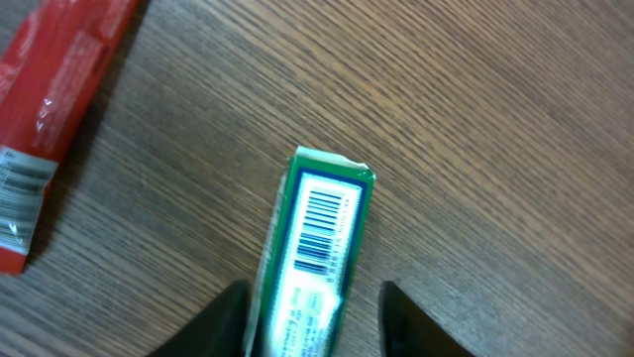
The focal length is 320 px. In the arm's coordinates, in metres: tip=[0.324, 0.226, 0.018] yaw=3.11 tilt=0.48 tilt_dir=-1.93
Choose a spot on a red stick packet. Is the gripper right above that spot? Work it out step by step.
Red stick packet: at (57, 56)
Going straight down, the gripper lands at: (313, 295)
Error right in the picture ≈ -0.081 m
Error up in the picture ≈ 0.073 m
Picture right, in the arm's axes = (cos(yaw), sin(yaw)) = (cos(3.11), sin(3.11)) = (-1.000, 0.032)
Picture up, in the arm's axes = (-sin(yaw), cos(yaw)) = (-0.032, -1.000)
Move = error right · picture right + error up · picture up = -0.081 · (-1.000, 0.032) + 0.073 · (-0.032, -1.000) = (0.079, -0.076) m
Goal = tip + move = (0.324, 0.226) + (0.079, -0.076) = (0.403, 0.150) m
Length of the move = √(0.079² + (-0.076)²) = 0.110 m
Lined up (within 0.02 m)? 0.110 ≥ 0.02, so no
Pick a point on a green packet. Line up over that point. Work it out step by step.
Green packet: at (324, 192)
Going straight down, the gripper lands at: (313, 295)
Error right in the picture ≈ 0.001 m
Error up in the picture ≈ 0.030 m
Picture right, in the arm's axes = (cos(yaw), sin(yaw)) = (cos(3.11), sin(3.11)) = (-1.000, 0.032)
Picture up, in the arm's axes = (-sin(yaw), cos(yaw)) = (-0.032, -1.000)
Move = error right · picture right + error up · picture up = 0.001 · (-1.000, 0.032) + 0.030 · (-0.032, -1.000) = (-0.002, -0.030) m
Goal = tip + move = (0.324, 0.226) + (-0.002, -0.030) = (0.322, 0.196) m
Length of the move = √((-0.002)² + (-0.030)²) = 0.030 m
Already lined up (within 0.02 m)? 0.030 ≥ 0.02, so no
